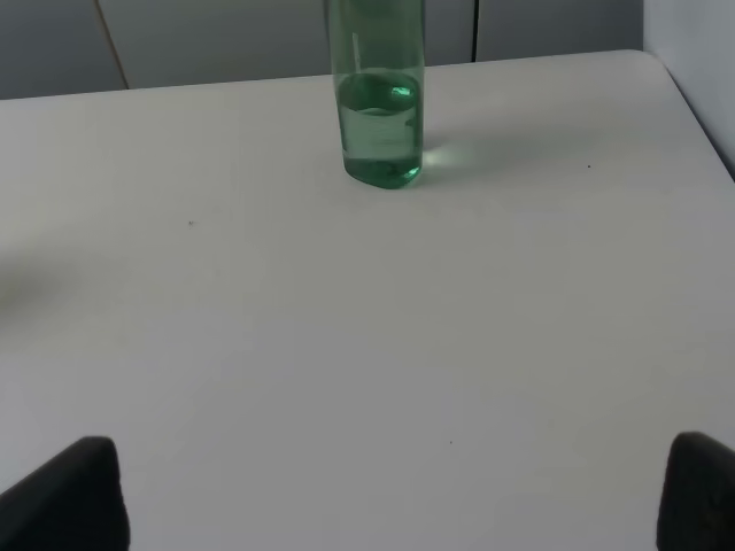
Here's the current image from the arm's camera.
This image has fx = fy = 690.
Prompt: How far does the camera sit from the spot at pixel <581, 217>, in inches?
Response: 20.3 in from the camera.

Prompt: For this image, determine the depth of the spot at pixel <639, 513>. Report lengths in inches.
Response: The camera is 14.4 in from the spot at pixel <639, 513>.

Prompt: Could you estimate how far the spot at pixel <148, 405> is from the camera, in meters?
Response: 0.431 m, roughly.

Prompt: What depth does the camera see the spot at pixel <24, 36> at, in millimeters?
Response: About 787 mm.

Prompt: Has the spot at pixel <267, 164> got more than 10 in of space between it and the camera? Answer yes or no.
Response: yes

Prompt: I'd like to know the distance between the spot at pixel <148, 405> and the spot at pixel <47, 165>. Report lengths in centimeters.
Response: I get 27.7 cm.

